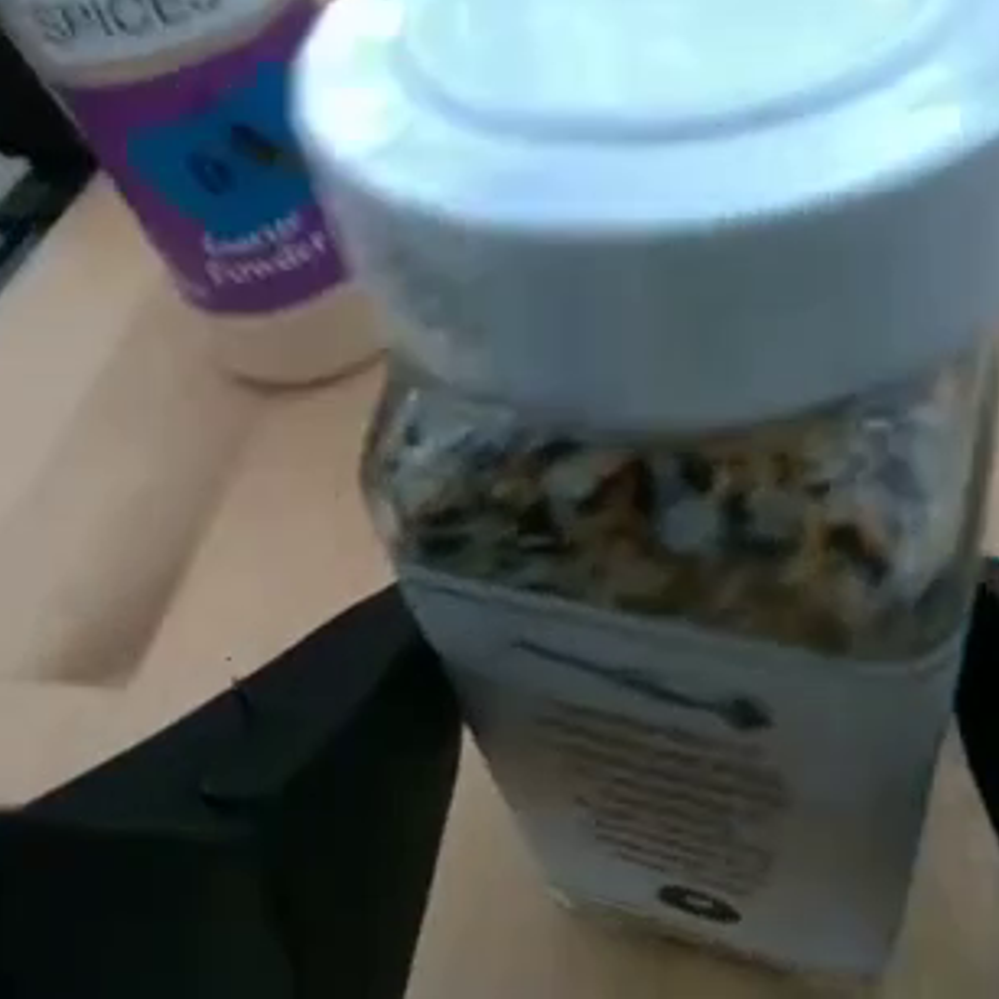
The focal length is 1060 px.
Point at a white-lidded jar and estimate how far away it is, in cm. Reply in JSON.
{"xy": [678, 414], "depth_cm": 6.2}
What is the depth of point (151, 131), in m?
0.171
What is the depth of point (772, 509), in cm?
6.8
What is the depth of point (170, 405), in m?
0.231
